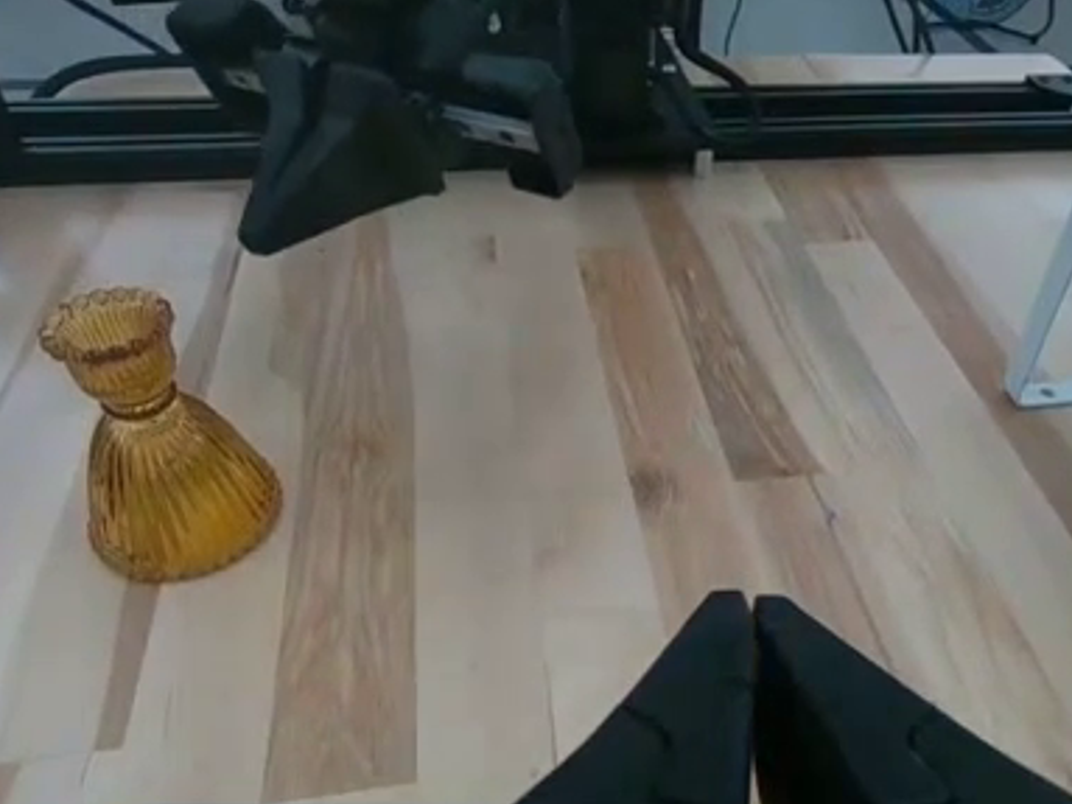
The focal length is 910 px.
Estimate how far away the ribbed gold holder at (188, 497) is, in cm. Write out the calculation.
Physical size ≈ 10.0 cm
Edge pixels: (128, 289), (200, 574)
Size in pixels = sqrt((200 - 128)^2 + (574 - 289)^2) = 294 px
Depth = focal length * physical size / size in pixels = 910 * 10.0 / 294 = 31.0 cm
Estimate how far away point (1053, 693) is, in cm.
31.4
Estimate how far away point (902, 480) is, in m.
0.384
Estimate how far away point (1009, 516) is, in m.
0.373
